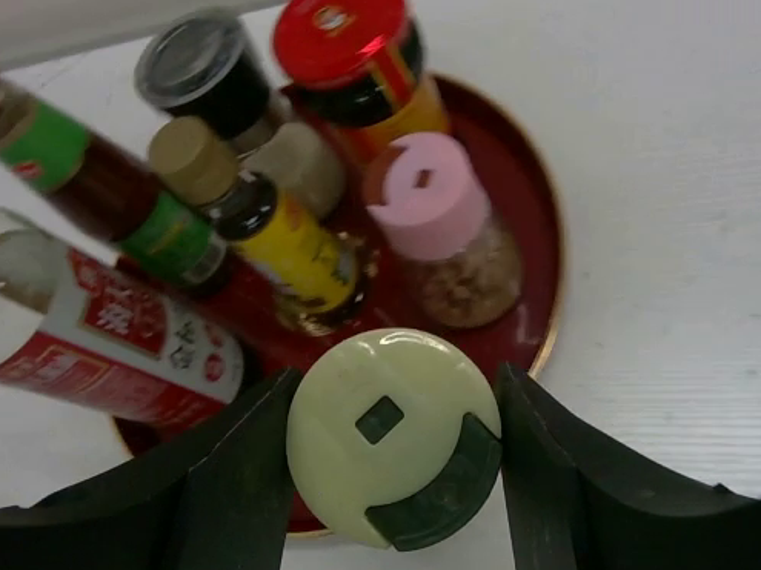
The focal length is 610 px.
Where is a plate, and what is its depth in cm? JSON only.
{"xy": [511, 168], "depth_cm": 36.9}
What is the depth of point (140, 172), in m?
0.33
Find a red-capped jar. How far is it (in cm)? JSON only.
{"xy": [346, 37], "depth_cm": 26.0}
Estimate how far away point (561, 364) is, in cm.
32.0
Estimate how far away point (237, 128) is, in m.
0.31
